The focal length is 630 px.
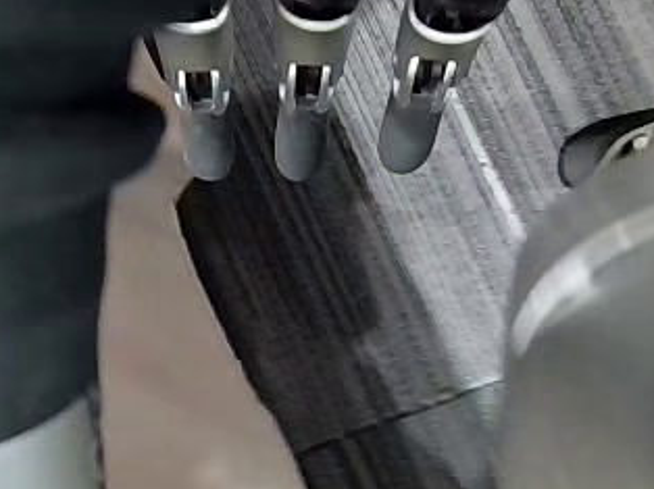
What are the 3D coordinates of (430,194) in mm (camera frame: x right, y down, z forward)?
(90, -43, 581)

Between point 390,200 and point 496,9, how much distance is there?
1.512ft

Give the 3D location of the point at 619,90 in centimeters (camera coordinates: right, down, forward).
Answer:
(23.8, -12.4, 56.5)

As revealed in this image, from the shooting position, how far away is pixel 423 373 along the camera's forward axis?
582 millimetres

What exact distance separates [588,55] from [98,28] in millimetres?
585

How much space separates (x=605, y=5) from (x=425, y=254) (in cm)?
24.9

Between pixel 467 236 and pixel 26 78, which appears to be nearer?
pixel 26 78

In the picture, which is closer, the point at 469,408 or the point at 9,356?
the point at 9,356

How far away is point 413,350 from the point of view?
1.905ft

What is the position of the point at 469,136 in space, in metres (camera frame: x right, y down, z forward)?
(0.122, -0.092, 0.578)

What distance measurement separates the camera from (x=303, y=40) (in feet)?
0.502

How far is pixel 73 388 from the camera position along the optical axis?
0.065 m

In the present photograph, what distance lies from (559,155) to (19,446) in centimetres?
55.7

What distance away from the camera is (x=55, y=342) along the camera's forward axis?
0.061 m

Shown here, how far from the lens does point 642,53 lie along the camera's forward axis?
56.6cm

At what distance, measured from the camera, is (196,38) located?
0.144 meters

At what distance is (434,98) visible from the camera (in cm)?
15.4

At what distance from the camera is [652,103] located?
561mm

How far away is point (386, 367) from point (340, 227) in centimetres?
13.6

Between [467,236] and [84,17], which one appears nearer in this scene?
[84,17]

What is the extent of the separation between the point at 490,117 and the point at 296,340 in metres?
0.259
